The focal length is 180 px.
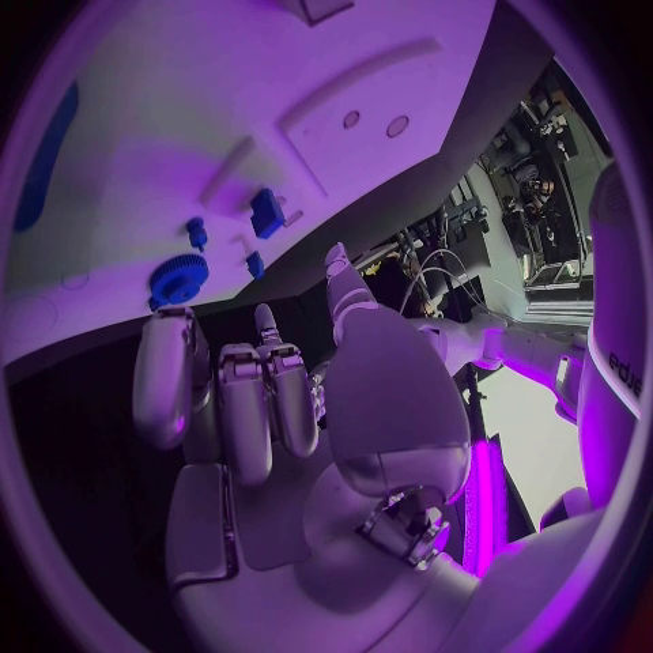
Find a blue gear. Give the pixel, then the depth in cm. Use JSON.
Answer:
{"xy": [177, 279], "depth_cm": 13.9}

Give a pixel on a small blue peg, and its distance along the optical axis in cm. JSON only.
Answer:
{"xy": [196, 231], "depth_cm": 11.1}

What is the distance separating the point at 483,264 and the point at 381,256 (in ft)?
2.991

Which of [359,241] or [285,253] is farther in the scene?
[359,241]

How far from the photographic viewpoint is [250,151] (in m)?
0.084

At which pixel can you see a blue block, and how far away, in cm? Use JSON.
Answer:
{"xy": [268, 210], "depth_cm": 11.7}

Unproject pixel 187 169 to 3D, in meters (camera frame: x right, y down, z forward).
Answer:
(-0.076, -0.071, 0.072)

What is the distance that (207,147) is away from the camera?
6.9 cm

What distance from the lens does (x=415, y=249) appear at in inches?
51.95

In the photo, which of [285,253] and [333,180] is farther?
[285,253]

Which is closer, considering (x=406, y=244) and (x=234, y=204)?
(x=234, y=204)

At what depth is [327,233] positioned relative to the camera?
29.4 cm

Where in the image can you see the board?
(245,95)

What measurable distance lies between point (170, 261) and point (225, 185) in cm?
8.5

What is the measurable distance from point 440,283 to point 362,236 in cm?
126.6

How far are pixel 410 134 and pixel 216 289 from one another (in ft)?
0.946

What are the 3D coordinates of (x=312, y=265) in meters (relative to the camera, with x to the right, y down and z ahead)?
(-0.023, -0.121, 0.447)

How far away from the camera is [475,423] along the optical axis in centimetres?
44.9

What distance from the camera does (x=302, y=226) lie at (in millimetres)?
219

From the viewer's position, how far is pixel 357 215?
0.932ft

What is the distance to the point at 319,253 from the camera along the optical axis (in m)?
0.376
